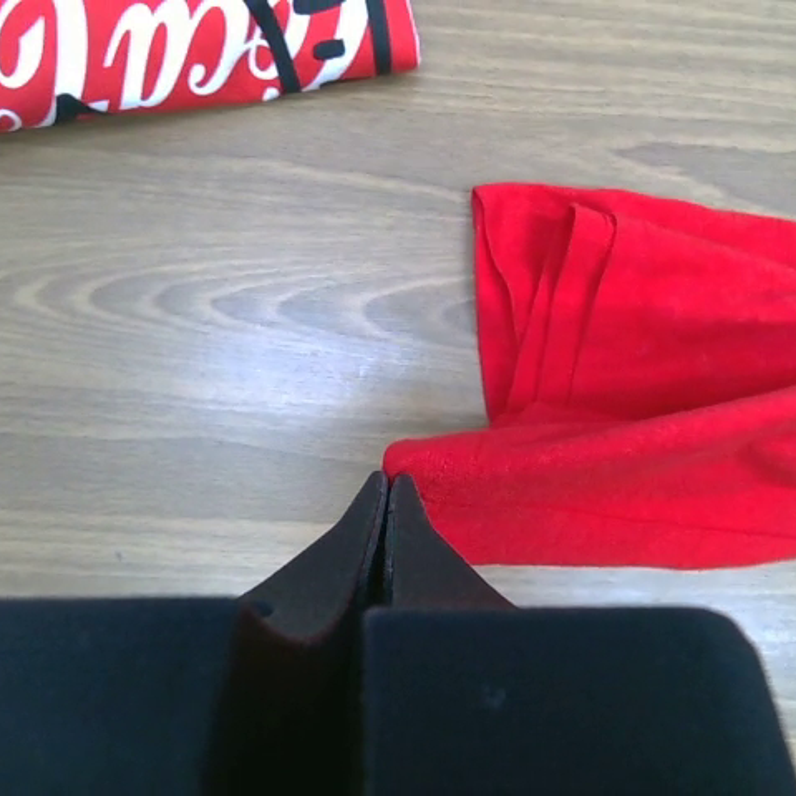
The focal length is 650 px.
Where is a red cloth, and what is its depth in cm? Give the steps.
Position in the image: (713, 382)
Endpoints: (662, 566), (671, 201)
Span in the image = sqrt((671 - 662)^2 + (566 - 201)^2) = 365 px
Physical span: about 15.6 cm
Distance from the camera = focal length * physical span / span in the image = 650 * 15.6 / 365 = 27.8 cm
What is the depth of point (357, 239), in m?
0.272
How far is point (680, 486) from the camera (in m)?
0.271
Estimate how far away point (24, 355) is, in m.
0.265
